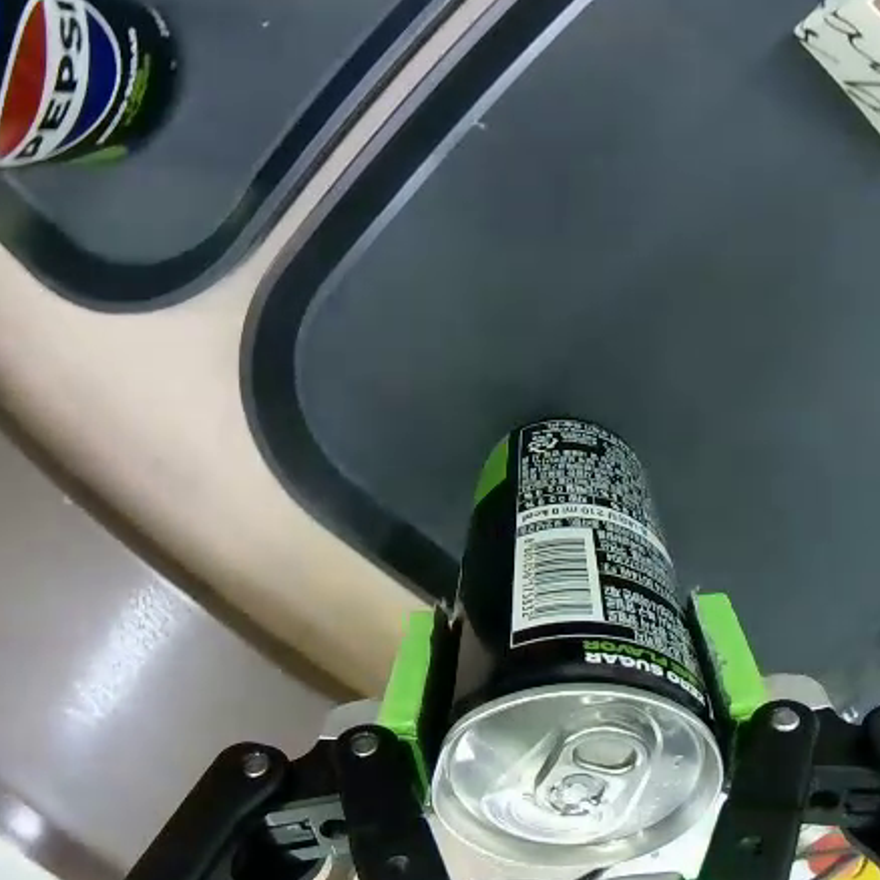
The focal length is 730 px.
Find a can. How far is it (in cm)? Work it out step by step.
Location: (571, 553)
Edge pixels: (460, 630), (697, 662)
Apparent span = √((697 - 460)² + (662 - 630)²) = 239 px
Real span ≈ 4.2 cm
Depth = focal length × real span / apparent span = 730 × 4.2 / 239 = 12.8 cm
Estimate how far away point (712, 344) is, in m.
0.22
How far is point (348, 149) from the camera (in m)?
0.20
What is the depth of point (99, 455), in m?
0.23
